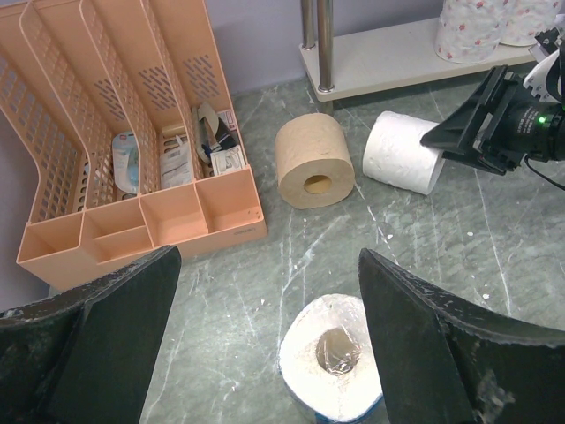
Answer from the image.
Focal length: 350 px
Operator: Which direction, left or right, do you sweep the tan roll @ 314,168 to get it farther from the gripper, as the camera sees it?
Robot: right
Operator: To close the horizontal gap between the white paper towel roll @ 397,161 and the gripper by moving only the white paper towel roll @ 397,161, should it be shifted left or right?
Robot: left
